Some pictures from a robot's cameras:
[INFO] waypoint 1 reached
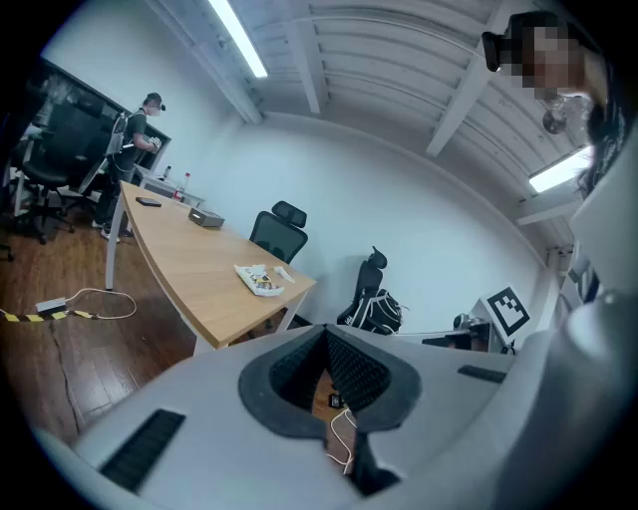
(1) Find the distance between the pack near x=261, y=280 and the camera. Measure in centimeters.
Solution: 46
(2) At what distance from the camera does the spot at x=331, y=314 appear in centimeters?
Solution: 172
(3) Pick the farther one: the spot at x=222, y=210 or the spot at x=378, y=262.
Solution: spot at x=222, y=210
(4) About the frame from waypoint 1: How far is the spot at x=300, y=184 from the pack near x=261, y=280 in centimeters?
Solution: 174
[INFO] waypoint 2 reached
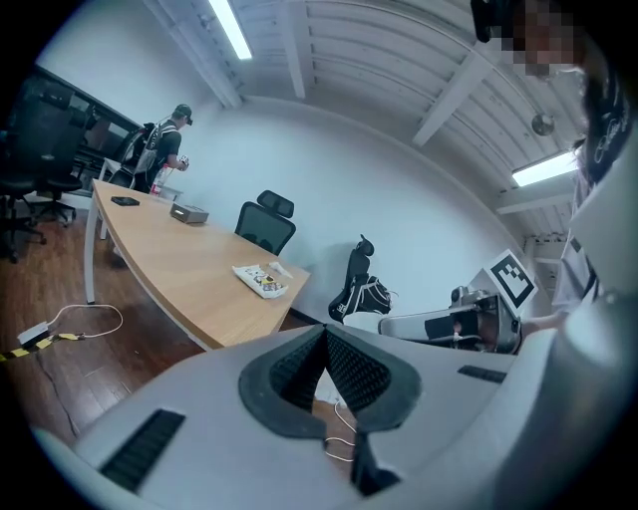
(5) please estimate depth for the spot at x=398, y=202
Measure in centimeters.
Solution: 170
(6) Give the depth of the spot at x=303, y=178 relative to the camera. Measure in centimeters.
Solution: 174
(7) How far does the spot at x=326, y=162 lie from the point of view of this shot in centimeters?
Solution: 172
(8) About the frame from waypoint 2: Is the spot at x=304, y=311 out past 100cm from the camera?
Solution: Yes
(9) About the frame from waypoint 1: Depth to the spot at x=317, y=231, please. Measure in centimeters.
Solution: 180
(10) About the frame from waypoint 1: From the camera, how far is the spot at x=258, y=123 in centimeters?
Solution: 212
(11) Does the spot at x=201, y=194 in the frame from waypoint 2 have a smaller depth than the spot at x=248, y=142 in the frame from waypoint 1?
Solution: Yes
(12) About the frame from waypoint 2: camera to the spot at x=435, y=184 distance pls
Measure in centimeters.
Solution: 166
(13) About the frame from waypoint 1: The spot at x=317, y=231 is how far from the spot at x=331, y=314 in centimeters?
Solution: 101
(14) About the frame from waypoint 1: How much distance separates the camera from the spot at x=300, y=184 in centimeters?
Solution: 188
